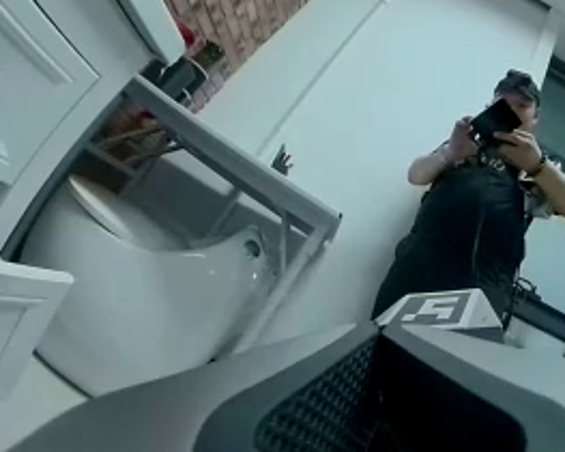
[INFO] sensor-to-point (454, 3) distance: 4 ft
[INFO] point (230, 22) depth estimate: 4 ft
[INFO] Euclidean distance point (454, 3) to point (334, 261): 5 ft
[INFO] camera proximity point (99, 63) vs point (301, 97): Point (99, 63)
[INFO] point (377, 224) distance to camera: 4 ft
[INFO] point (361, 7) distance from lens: 5 ft
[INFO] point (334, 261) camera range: 4 ft
